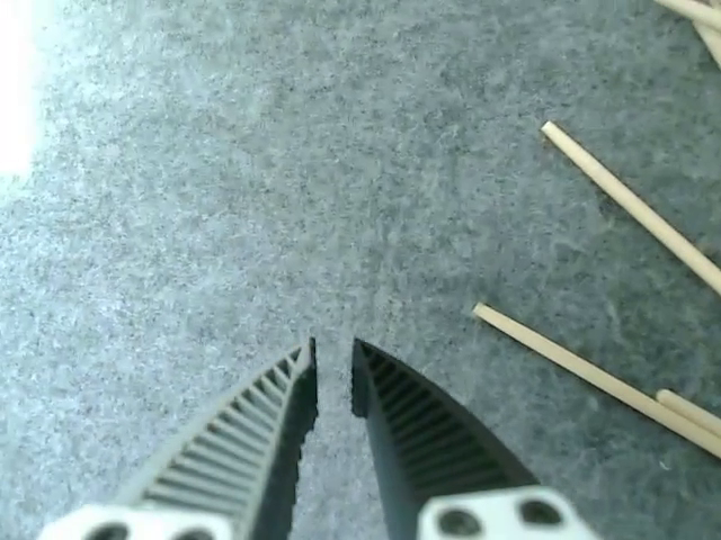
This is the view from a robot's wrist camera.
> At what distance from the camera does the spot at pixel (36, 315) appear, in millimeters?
about 218mm
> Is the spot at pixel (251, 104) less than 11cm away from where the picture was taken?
no
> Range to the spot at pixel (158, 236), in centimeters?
about 21.4cm
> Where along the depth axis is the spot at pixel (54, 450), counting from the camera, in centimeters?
about 20.8cm
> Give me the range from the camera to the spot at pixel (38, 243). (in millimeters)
about 223mm
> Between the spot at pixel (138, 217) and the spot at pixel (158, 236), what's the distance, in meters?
about 0.013m
